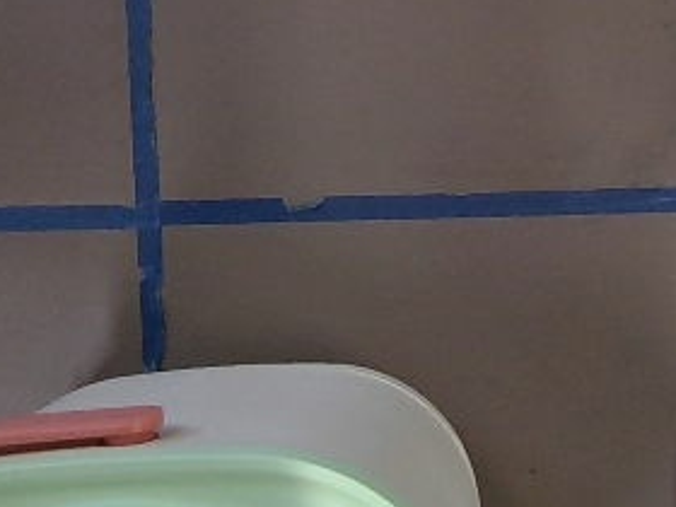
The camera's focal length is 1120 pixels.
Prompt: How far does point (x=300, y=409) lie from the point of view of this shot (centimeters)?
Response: Depth: 36.4 cm.

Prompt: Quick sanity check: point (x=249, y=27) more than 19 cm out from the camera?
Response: yes

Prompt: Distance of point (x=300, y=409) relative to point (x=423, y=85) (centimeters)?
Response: Roughly 14.6 cm.

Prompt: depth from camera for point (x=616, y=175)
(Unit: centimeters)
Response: It's roughly 43.1 cm from the lens.

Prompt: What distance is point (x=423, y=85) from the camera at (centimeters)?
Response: About 44.0 cm.

